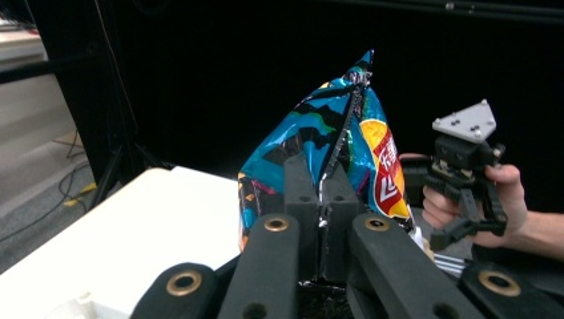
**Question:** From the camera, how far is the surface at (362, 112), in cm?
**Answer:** It's 12.9 cm away.

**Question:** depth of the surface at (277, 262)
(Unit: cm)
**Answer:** Around 5.9 cm.

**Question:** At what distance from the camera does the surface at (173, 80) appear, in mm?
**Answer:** Roughly 1351 mm.

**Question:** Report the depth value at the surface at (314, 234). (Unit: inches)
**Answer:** Approximately 3.2 in.

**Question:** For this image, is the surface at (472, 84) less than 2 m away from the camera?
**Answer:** yes

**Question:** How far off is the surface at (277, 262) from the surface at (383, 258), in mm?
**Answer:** Around 22 mm.

